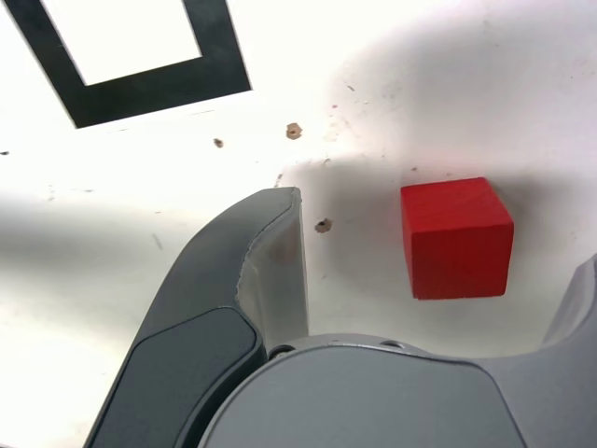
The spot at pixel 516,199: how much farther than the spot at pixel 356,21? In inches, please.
1.3
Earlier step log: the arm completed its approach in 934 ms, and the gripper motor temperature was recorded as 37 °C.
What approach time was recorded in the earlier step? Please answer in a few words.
934 ms
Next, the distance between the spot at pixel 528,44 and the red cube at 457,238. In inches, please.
3.1
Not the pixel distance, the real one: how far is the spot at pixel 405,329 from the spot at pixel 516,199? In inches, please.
4.2
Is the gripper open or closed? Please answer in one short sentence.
The gripper is open.
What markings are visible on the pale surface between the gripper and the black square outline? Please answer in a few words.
Small brown spots or chips
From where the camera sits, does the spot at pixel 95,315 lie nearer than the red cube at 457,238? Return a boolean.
false
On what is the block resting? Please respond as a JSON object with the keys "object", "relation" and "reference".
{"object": "red block", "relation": "on", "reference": "white surface"}
